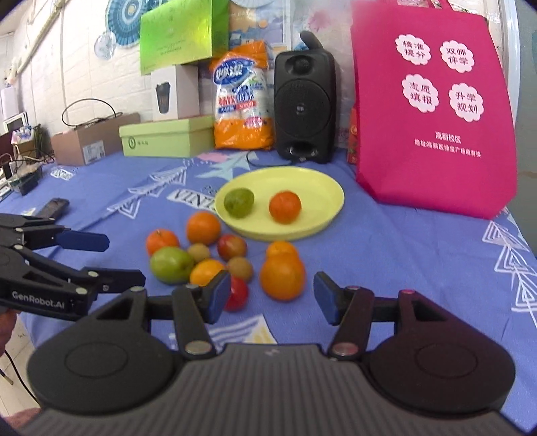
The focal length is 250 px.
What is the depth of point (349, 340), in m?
0.060
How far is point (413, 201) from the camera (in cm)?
33.0
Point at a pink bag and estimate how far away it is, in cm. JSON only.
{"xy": [435, 118], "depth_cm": 31.6}
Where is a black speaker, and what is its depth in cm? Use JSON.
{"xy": [304, 76], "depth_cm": 42.0}
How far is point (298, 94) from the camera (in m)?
0.439
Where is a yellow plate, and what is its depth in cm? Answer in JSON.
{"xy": [321, 194], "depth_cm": 38.1}
